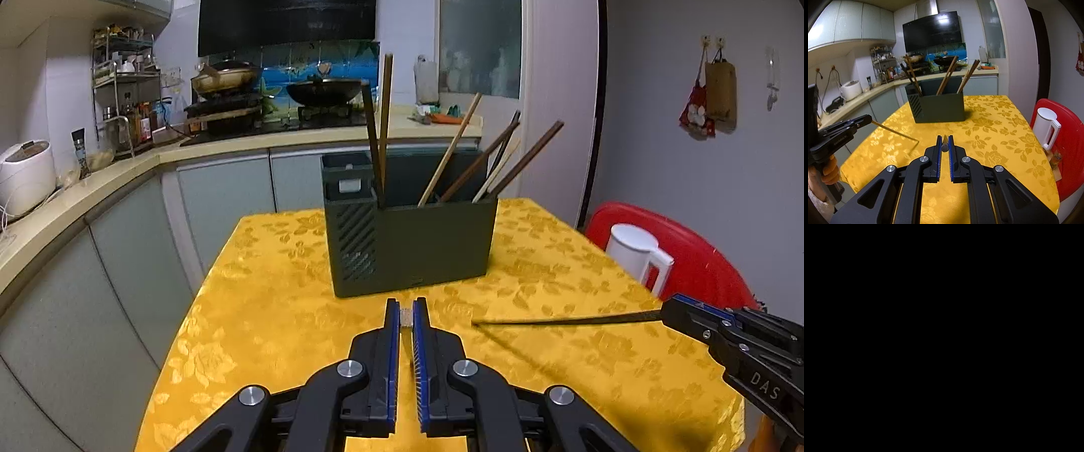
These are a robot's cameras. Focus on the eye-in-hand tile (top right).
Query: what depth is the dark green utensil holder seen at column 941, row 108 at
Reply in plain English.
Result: Its depth is about 387 millimeters.
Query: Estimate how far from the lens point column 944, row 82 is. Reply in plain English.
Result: I'd say 371 millimeters.
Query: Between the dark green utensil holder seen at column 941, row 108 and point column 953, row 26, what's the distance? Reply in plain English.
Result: Approximately 1343 millimeters.
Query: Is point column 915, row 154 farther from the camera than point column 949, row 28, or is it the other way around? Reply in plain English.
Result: Point column 949, row 28 lies farther out.
